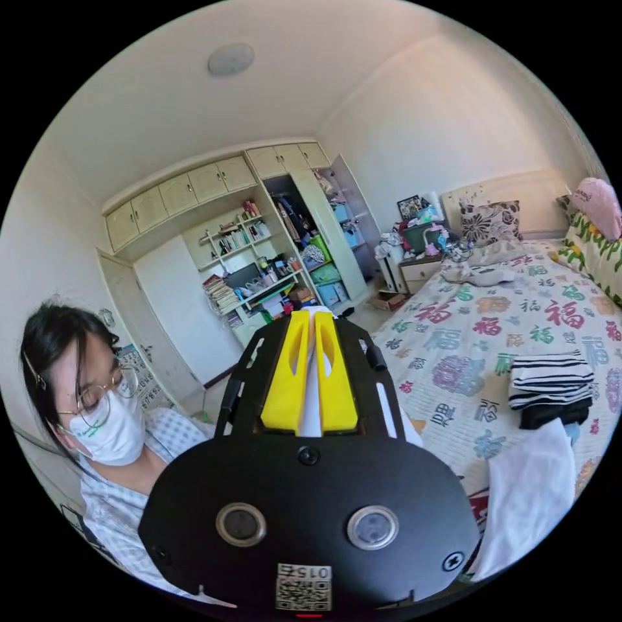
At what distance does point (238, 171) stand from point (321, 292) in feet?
6.86

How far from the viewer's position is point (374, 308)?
2.34 meters

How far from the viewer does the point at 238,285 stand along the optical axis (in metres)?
2.29

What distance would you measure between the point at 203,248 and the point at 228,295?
3.077 feet

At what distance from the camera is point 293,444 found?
4.7 centimetres

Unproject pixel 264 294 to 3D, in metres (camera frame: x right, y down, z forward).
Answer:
(-0.587, -0.288, 2.294)

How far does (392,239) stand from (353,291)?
99.6 centimetres

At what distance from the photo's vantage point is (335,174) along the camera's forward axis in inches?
96.60

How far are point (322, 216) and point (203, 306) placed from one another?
7.057 feet

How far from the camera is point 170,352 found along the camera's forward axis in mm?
2031

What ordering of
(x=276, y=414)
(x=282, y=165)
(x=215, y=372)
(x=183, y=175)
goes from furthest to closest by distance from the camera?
1. (x=215, y=372)
2. (x=282, y=165)
3. (x=183, y=175)
4. (x=276, y=414)

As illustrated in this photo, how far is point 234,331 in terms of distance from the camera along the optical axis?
2.02 metres

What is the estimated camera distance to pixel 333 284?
104.20 inches

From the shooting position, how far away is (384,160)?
1724 mm

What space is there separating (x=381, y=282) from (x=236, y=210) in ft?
8.42

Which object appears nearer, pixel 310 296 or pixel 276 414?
pixel 276 414

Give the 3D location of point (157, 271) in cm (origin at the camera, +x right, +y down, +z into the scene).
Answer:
(-215.4, -64.2, 198.7)

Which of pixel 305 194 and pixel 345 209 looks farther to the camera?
pixel 345 209

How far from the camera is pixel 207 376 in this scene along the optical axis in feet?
7.97

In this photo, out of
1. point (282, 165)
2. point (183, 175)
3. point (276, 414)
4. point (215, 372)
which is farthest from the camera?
point (215, 372)

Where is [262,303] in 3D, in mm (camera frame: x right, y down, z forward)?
(-627, -175, 2349)

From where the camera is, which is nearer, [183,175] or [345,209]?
[183,175]

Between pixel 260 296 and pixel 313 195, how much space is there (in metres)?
1.64
